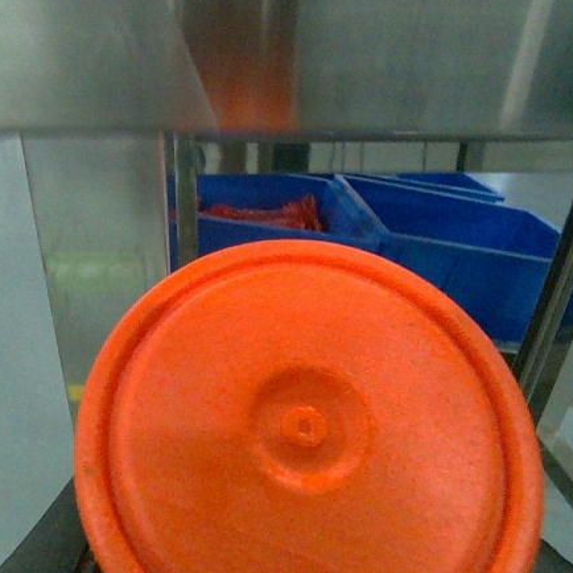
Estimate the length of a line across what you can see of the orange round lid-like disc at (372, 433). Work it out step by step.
Actual size ≈ 5.5 cm
Opposite edges: (77, 433), (534, 433)
Apparent size = 534 - 77 = 457 px
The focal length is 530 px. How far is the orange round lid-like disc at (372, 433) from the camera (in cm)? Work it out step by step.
Distance = focal length * actual size / apparent size = 530 * 5.5 / 457 = 6.4 cm
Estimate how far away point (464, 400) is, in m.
0.063
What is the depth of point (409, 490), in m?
0.062
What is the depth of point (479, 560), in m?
0.059
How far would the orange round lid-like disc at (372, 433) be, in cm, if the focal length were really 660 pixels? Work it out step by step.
Distance = focal length * actual size / apparent size = 660 * 5.5 / 457 = 7.9 cm
